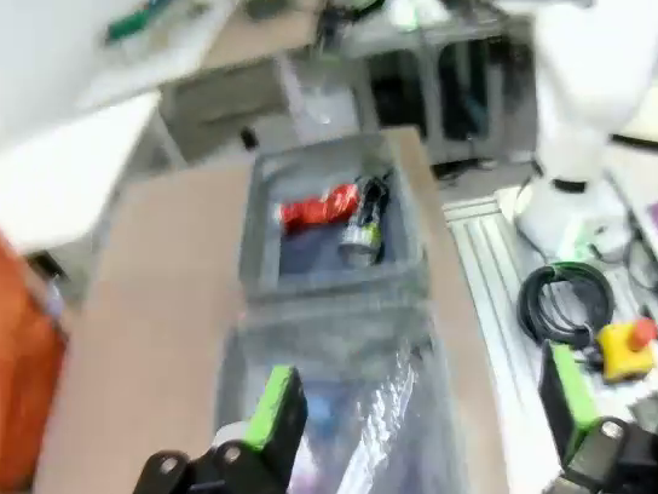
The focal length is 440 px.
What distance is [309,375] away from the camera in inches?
19.07

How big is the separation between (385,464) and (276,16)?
178.8 centimetres

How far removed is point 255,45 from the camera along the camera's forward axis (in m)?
1.497

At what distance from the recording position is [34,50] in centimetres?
153.1

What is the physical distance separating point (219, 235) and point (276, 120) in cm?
189.7

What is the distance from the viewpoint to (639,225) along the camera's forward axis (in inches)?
25.39

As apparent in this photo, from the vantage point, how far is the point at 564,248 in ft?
2.122

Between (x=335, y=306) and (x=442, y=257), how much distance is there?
0.659 ft

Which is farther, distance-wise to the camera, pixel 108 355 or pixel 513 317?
pixel 513 317

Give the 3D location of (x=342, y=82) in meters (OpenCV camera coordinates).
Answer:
(0.055, -0.681, 1.733)

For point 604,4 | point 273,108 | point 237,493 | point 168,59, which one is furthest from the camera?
point 273,108

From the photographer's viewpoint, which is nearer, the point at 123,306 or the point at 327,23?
the point at 327,23

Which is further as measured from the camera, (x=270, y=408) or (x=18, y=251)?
(x=18, y=251)

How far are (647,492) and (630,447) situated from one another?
1.4 centimetres

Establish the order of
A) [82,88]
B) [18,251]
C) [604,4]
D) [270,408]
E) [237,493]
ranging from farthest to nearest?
[82,88] > [18,251] > [604,4] > [270,408] > [237,493]

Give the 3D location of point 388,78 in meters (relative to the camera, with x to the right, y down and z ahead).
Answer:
(0.298, -0.852, 2.086)

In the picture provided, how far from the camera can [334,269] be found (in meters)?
0.584

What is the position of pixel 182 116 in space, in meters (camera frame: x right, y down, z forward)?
(-1.030, -0.906, 2.857)

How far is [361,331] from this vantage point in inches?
17.86

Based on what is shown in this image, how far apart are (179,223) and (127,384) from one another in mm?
303

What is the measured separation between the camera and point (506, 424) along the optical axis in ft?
1.766

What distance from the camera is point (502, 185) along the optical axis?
5.826 feet

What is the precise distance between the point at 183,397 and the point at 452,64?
2.141m
